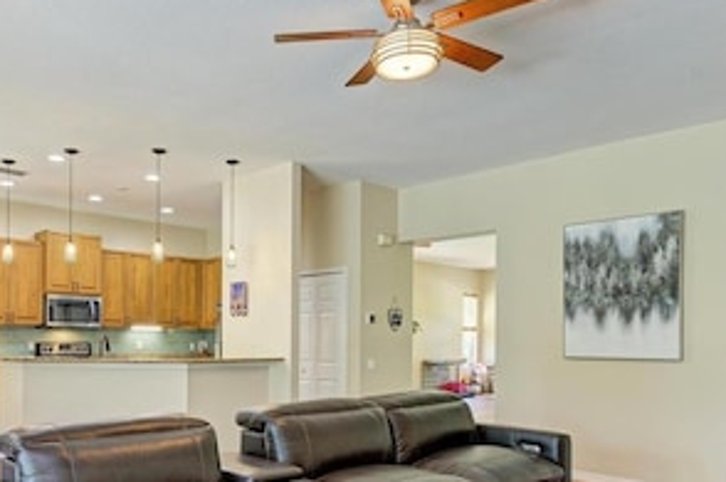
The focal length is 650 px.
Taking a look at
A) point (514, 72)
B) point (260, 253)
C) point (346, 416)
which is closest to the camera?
point (346, 416)

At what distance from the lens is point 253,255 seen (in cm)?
666

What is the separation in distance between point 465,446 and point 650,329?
2.13 m

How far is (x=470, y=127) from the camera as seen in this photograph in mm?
5507

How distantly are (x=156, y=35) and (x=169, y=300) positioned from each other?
5.70 meters

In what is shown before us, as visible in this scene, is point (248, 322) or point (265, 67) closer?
point (265, 67)

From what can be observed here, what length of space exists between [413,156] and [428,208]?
1.17 m

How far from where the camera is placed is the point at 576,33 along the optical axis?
3.98 m

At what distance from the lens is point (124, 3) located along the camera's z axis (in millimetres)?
3259

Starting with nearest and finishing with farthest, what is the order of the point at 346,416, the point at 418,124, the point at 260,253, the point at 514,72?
the point at 346,416 → the point at 514,72 → the point at 418,124 → the point at 260,253

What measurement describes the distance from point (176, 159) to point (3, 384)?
2643mm

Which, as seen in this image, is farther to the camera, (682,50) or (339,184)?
(339,184)

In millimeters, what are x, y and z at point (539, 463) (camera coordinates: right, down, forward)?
(1070, 1413, 4149)

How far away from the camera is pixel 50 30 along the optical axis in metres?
3.47

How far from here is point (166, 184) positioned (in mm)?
6968

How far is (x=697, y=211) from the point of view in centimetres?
566

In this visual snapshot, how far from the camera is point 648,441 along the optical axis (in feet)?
18.4

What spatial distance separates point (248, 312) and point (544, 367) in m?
2.92

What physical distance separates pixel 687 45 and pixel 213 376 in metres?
4.12

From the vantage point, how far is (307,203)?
24.6 ft

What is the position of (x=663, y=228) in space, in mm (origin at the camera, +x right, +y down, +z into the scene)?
(2316, -37, 5758)

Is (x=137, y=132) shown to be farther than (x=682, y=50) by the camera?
Yes

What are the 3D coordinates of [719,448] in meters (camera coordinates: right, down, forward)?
(2.65, 1.62, 5.30)
